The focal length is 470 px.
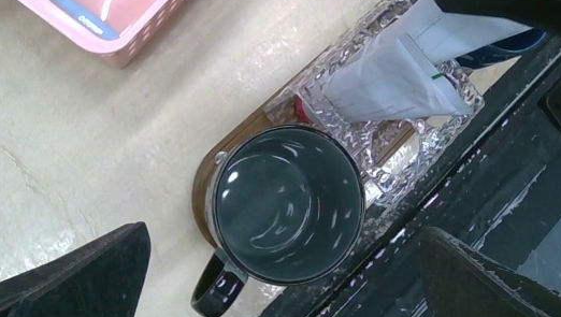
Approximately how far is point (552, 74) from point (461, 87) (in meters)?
0.23

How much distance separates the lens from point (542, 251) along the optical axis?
436mm

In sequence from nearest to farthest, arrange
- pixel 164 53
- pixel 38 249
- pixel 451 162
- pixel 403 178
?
1. pixel 403 178
2. pixel 38 249
3. pixel 164 53
4. pixel 451 162

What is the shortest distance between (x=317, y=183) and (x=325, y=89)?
67 mm

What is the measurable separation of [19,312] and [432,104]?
0.19 metres

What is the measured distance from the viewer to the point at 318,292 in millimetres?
384

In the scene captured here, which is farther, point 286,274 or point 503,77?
point 503,77

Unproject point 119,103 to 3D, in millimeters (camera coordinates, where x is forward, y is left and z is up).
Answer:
(351, 119, 41)

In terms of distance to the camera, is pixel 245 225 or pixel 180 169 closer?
pixel 245 225

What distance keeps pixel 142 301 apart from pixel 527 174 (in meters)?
0.37

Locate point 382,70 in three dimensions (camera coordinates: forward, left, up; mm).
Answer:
(232, -52, 45)

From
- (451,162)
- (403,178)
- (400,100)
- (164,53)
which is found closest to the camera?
(400,100)

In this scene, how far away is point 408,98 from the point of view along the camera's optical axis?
0.750 feet

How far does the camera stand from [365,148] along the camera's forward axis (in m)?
0.28

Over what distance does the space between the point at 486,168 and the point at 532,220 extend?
7.1 cm

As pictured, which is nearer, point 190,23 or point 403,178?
point 403,178

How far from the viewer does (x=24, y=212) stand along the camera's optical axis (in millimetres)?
330

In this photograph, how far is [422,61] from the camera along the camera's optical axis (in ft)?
0.71

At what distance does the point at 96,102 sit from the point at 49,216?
8.7 cm

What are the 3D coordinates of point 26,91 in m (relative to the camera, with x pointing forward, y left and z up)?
(0.335, 0.179, 0.047)

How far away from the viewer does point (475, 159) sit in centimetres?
42.9

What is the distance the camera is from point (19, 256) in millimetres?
327

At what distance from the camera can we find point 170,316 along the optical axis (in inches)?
13.81
